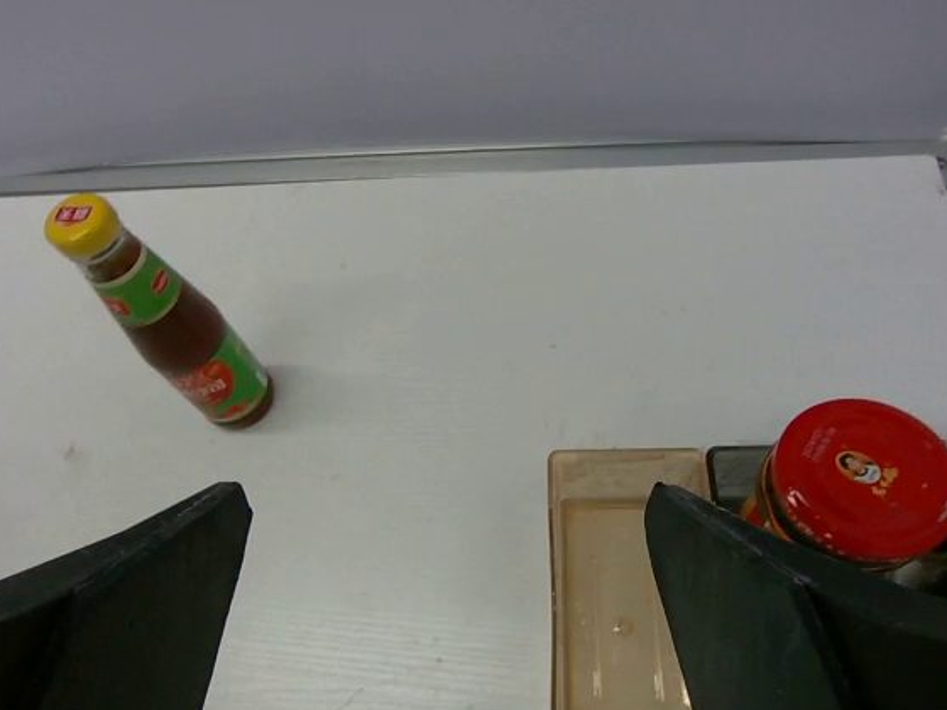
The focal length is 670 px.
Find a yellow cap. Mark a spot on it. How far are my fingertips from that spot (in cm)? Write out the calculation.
Where the fingertips would meet: at (442, 496), depth ≈ 14.9 cm
Yellow cap: at (82, 223), depth ≈ 31.1 cm
Ahead = object depth − fingertip depth = 31.1 − 14.9 = 16.2 cm
Right of the fingertips ≈ -17.0 cm
Down from the fingertips ≈ -10.5 cm
Total distance = √(ahead² + right² + down²) = √(16.2² + (-17.0)² + (-10.5)²) = 25.7 cm
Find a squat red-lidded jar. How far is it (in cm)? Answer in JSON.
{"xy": [859, 482], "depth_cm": 24.9}
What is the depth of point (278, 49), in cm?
50.6
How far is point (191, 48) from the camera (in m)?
0.512
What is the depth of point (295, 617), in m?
0.399
